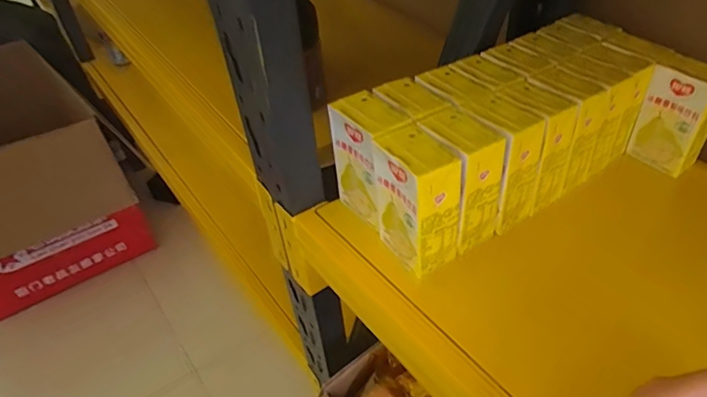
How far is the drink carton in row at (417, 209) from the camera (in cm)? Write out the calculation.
Opposite edges: (410, 123), (421, 276)
Physical span ≈ 12.6 cm
Span in pixels = √((421 - 410)² + (276 - 123)²) = 153 px
Focal length ≈ 480 px
Distance = focal length · physical span / span in pixels = 480 · 12.6 / 153 = 39.5 cm
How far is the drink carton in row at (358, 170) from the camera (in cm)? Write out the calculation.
Opposite edges: (377, 96), (344, 204)
Physical span ≈ 10.4 cm
Span in pixels = √((377 - 344)² + (204 - 96)²) = 113 px
Distance = focal length · physical span / span in pixels = 480 · 10.4 / 113 = 44.2 cm
